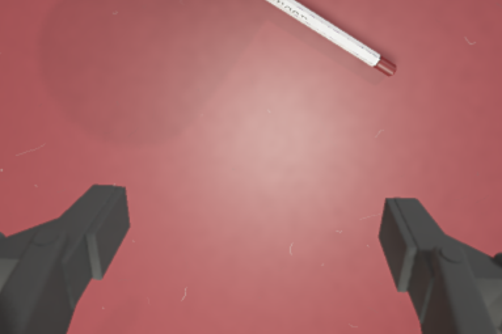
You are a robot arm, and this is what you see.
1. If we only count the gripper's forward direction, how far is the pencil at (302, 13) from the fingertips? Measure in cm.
11.1 centimetres
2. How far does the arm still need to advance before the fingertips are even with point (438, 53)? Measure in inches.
4.6 inches
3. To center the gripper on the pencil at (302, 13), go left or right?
right
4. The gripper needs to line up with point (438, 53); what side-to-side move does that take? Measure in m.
right by 0.093 metres
